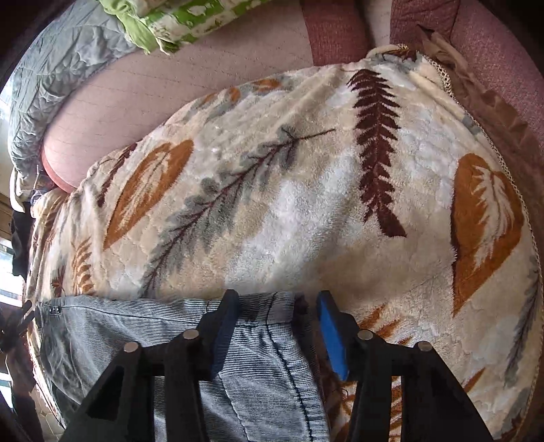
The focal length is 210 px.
what depth is the jeans at (258,343) at
Give it in cm. Answer in JSON. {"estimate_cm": 10.6}
Camera-wise, the spot at pixel (401,161) or the pink cushion at (170,91), which is closer? Answer in JSON. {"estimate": "spot at pixel (401,161)"}
camera to the spot at pixel (419,202) distance pls
Give it in cm. Answer in JSON. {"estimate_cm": 13.1}
Camera distance of the spot at pixel (183,261) in cm? Answer in JSON. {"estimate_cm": 16.6}
